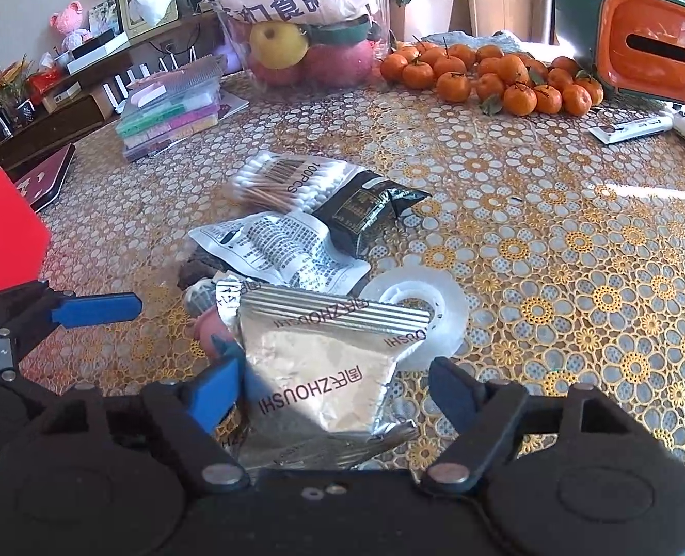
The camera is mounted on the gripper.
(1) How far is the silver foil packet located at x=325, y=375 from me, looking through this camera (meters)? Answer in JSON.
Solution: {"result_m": 0.153}
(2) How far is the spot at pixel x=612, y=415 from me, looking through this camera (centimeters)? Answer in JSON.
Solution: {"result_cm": 7.0}
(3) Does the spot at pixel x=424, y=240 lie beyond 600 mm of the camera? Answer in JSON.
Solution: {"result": false}
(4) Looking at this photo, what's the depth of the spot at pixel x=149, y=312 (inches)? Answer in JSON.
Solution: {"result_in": 9.7}
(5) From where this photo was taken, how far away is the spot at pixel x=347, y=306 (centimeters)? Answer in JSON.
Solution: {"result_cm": 17.4}
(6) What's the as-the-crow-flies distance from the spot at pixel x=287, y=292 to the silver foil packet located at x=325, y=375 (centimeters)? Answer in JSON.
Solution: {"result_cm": 4.3}
